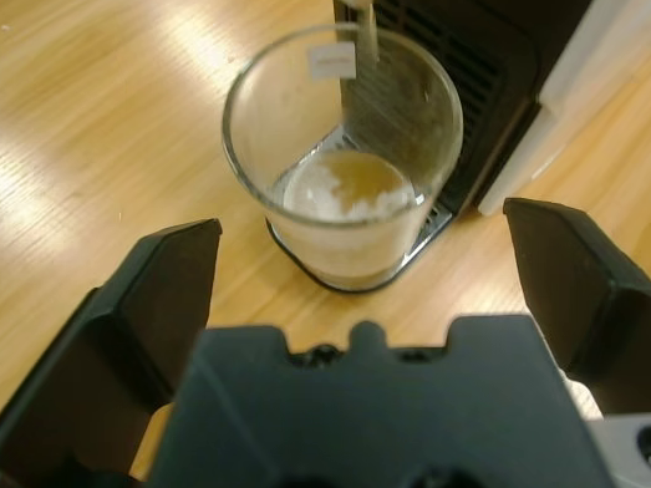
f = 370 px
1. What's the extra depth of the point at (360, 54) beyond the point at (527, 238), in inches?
Close to 1.0 in.
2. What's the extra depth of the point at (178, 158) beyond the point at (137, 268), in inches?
Close to 6.0 in.
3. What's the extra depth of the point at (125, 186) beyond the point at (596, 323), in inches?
Close to 6.5 in.
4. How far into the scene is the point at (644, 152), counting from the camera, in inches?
Looks like 8.5 in.
